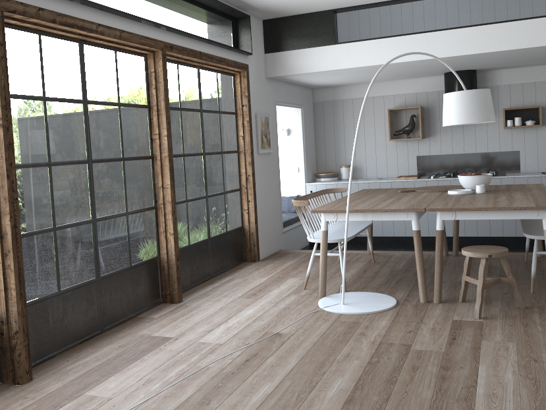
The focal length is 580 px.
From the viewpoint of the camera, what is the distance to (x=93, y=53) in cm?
424

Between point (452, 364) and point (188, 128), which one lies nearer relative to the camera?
point (452, 364)

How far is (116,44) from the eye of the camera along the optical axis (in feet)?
14.4

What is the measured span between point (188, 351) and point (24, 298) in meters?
1.08

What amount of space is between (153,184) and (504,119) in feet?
16.3

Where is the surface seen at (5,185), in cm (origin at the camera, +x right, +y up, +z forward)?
(-154, 11, 330)

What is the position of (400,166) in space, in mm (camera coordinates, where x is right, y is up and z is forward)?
(1836, 561, 8465)

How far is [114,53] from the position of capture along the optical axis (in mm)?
4474

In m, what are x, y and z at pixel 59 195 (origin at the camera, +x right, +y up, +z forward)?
(-1.45, 0.06, 3.90)

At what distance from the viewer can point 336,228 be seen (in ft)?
19.0

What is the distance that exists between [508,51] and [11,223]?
521 cm

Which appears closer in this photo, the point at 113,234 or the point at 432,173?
the point at 113,234

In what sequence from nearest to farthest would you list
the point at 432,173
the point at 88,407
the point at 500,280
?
the point at 88,407, the point at 500,280, the point at 432,173

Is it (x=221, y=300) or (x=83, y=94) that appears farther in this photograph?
(x=221, y=300)

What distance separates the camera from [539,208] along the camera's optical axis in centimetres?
425

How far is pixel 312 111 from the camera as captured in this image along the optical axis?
879 centimetres

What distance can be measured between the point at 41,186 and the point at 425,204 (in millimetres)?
2938

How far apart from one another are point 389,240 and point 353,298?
337 cm

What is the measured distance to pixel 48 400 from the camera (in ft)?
10.4

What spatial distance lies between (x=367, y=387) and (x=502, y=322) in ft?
4.77

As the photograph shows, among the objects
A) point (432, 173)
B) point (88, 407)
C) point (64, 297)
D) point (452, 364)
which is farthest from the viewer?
point (432, 173)

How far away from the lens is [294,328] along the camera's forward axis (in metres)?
4.18

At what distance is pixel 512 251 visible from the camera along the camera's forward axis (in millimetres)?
7165
